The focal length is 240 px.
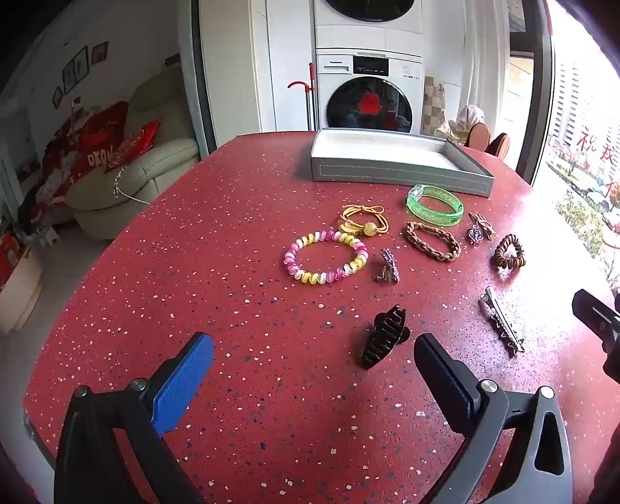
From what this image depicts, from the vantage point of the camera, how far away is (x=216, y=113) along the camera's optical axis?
0.96 meters

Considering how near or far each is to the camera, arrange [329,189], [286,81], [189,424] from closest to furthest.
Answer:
1. [189,424]
2. [329,189]
3. [286,81]

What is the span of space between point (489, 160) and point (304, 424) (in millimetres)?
672

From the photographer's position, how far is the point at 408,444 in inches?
3.88

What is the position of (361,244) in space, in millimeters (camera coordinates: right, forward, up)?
(44, 212, 19)

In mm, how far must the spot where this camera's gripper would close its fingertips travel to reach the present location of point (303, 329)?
33

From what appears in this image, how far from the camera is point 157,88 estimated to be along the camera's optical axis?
105.3cm

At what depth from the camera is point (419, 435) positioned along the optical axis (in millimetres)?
102

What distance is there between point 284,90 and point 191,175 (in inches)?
43.00

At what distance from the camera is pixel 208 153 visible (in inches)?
43.79

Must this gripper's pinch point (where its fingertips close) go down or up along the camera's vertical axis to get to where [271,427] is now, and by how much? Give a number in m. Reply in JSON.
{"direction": "down", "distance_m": 0.058}

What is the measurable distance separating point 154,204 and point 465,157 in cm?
57.1

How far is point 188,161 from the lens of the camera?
105.5 cm

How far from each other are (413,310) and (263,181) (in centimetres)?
27.9

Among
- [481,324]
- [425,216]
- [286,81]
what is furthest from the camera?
[286,81]

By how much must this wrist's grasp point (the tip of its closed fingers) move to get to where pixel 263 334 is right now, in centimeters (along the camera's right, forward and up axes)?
(-3.4, 2.8, -1.3)

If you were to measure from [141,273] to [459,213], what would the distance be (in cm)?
36.2

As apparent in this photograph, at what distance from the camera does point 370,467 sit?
9.2cm

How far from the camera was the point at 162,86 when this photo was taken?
104.5 centimetres

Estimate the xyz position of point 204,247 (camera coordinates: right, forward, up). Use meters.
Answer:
(-0.114, 0.232, 0.018)

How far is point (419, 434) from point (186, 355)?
130mm

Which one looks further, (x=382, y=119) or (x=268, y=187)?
(x=382, y=119)

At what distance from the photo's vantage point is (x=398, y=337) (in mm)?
131

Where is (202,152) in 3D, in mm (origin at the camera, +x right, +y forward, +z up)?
(-606, 1114, 621)

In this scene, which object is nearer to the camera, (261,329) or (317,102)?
(261,329)

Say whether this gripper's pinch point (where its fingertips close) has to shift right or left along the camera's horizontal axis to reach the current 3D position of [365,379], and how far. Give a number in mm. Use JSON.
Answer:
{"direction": "right", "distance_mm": 32}

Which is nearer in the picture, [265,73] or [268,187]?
[268,187]
